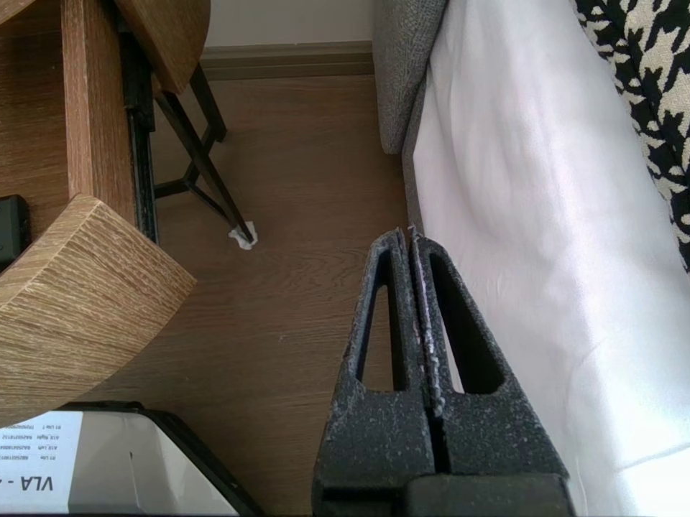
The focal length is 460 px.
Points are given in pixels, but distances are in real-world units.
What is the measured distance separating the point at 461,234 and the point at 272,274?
1.646 feet

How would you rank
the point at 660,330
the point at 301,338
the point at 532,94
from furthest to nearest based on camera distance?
the point at 301,338
the point at 532,94
the point at 660,330

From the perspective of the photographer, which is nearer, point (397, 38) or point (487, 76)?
point (487, 76)

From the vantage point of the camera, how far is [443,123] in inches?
13.79

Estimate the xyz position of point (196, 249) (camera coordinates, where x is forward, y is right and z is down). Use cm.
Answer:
(78.8, -25.0, -1.6)

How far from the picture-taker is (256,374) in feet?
2.400

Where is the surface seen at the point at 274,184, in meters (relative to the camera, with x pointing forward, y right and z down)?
(0.827, -0.124, -0.131)

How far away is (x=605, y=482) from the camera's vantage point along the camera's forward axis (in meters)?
0.155

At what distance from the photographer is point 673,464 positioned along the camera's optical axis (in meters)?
0.149

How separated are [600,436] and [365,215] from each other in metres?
0.695

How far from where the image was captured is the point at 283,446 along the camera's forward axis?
2.363 feet

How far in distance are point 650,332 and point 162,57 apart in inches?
12.95

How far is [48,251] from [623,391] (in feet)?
0.724

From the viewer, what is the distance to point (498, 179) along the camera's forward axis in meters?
0.237

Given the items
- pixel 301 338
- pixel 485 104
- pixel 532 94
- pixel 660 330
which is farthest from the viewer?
pixel 301 338

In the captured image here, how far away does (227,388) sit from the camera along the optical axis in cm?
72.7

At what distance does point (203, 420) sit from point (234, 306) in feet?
0.601

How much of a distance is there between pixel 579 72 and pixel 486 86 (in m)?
0.059

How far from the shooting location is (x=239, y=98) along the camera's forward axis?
0.901m

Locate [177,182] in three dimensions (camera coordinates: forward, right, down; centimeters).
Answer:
(77.9, -27.8, -12.7)

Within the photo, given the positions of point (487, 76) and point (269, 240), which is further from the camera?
point (269, 240)

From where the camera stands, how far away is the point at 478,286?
288mm
